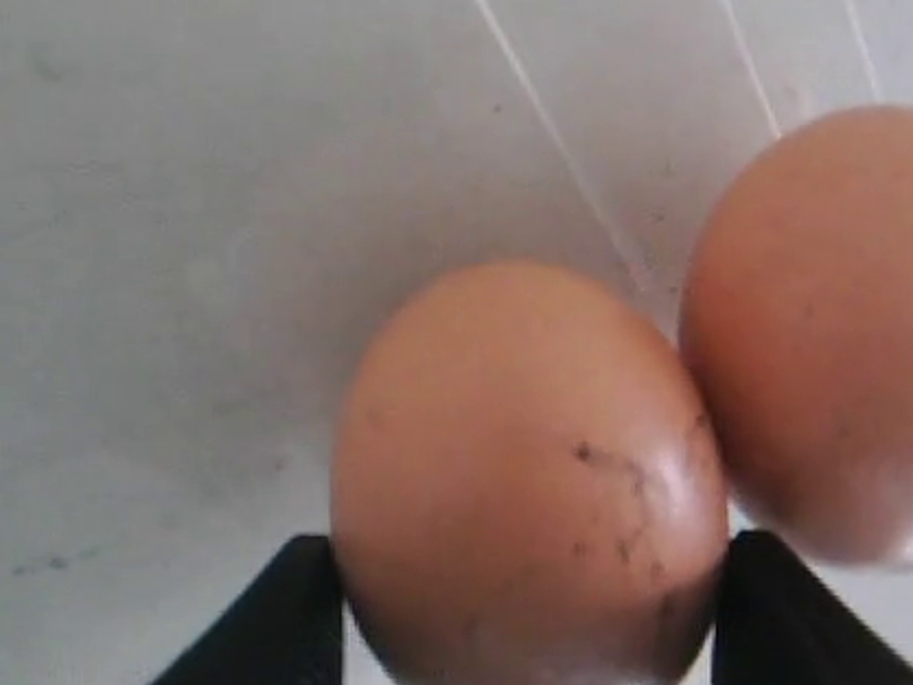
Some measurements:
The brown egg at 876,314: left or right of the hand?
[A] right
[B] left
[A]
